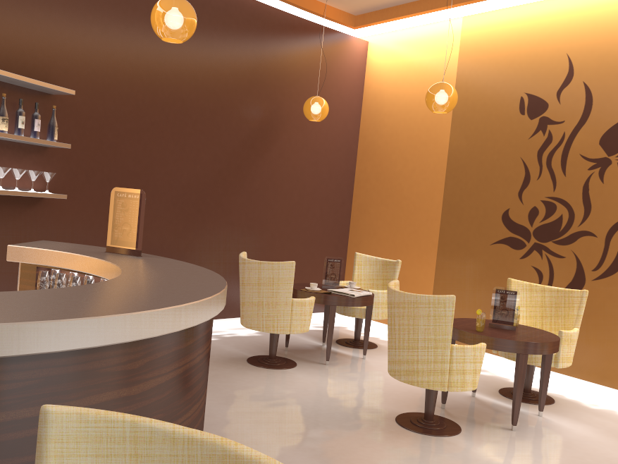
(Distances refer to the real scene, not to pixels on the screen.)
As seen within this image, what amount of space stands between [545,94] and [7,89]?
16.7 ft

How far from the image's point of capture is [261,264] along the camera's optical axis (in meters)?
5.52

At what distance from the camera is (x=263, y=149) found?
7.48m

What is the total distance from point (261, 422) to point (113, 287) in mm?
2077

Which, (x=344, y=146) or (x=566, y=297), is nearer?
(x=566, y=297)

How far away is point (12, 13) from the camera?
4.82 meters

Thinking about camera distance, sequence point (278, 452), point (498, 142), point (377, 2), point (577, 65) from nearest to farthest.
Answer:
1. point (278, 452)
2. point (577, 65)
3. point (498, 142)
4. point (377, 2)

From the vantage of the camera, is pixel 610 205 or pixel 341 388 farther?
pixel 610 205

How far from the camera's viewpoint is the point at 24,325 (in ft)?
5.89

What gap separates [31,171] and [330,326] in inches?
118

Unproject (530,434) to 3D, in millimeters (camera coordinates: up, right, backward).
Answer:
(-1490, 1637, -4635)

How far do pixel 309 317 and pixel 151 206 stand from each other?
202 centimetres

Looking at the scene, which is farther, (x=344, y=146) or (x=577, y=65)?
(x=344, y=146)

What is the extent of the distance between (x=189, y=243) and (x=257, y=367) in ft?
5.84

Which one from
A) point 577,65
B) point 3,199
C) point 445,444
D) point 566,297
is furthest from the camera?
point 577,65

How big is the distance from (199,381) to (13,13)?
3.65 m

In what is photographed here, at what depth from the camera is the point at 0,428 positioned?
71.9 inches

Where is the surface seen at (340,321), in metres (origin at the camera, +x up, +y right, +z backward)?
(-1.21, 0.43, -8.47)

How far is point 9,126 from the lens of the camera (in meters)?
4.91

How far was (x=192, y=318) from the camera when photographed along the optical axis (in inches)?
95.2

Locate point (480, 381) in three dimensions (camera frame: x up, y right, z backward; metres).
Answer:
(-1.43, 1.65, -6.03)

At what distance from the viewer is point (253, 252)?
7.53 m

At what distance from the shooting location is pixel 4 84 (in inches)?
190
